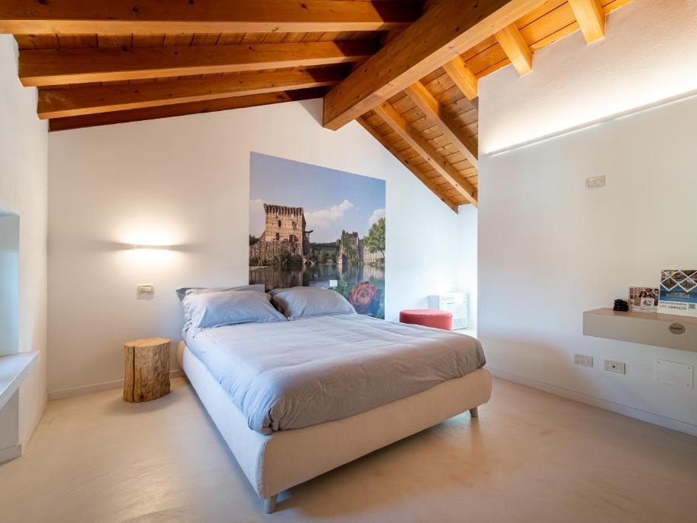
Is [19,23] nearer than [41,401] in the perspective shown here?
Yes

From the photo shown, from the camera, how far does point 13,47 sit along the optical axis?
1.81 m

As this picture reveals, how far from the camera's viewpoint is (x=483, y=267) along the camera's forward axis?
3.59 m

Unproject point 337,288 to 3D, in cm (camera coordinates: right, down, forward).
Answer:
(-16, 35, 431)

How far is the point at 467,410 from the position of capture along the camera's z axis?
2370 millimetres

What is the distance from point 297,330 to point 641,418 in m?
2.64

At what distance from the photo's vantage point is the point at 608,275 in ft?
8.97

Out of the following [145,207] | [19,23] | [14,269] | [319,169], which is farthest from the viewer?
[319,169]

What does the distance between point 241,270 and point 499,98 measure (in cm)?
321

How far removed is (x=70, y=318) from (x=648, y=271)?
4.56 m

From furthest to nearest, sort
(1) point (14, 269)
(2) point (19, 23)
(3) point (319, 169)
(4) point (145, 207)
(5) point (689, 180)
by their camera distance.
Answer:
(3) point (319, 169), (4) point (145, 207), (5) point (689, 180), (1) point (14, 269), (2) point (19, 23)

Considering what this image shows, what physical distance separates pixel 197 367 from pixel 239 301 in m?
0.69

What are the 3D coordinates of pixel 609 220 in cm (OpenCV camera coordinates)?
(206, -32, 273)

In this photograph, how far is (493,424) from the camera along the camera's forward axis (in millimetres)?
2404

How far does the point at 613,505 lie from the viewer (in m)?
1.62

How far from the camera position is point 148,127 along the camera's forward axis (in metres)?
3.04

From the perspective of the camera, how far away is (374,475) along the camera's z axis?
1803 millimetres

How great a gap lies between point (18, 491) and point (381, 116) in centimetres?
454

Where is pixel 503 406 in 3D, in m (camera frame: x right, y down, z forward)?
(1.22, 1.16, 2.71)

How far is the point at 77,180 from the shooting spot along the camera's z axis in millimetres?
2727

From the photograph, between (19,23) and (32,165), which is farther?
(32,165)

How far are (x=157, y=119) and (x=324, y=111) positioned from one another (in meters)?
1.93

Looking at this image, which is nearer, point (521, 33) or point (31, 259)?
point (31, 259)
